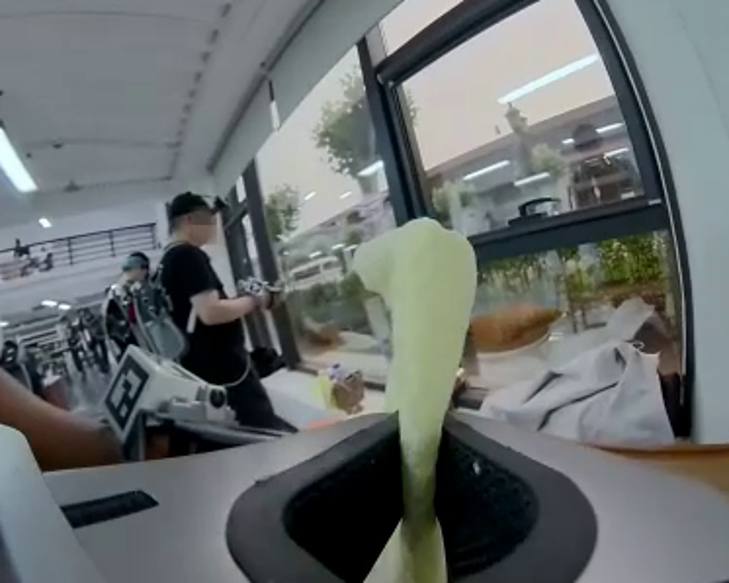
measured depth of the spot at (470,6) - 70.1 centimeters
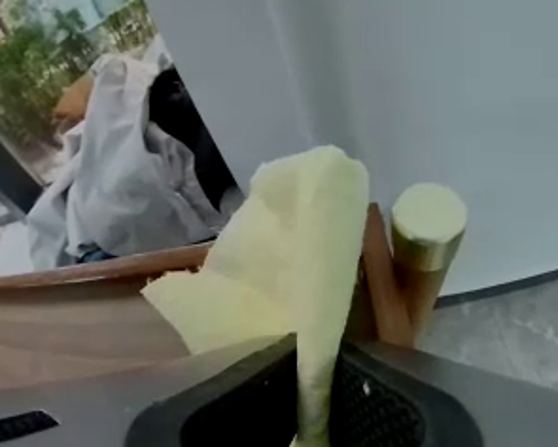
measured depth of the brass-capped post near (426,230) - 8.0 centimeters
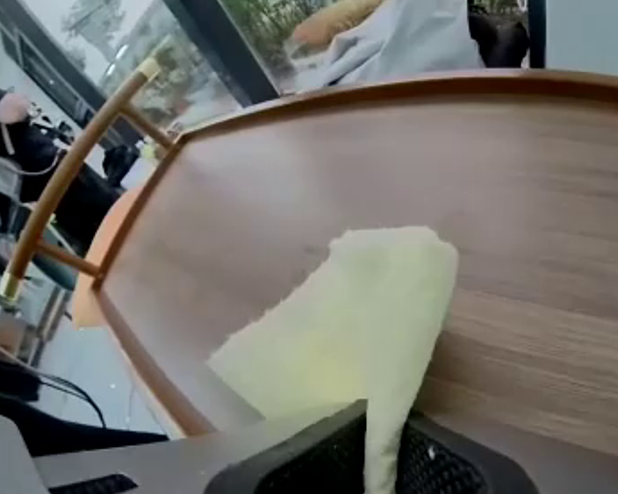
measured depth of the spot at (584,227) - 8.2 centimeters
